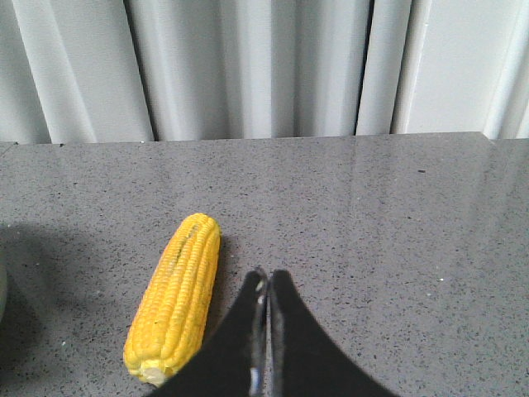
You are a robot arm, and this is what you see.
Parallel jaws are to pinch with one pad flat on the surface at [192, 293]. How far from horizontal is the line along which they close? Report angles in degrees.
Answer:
45
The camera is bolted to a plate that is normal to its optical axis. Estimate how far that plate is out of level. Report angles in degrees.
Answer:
55
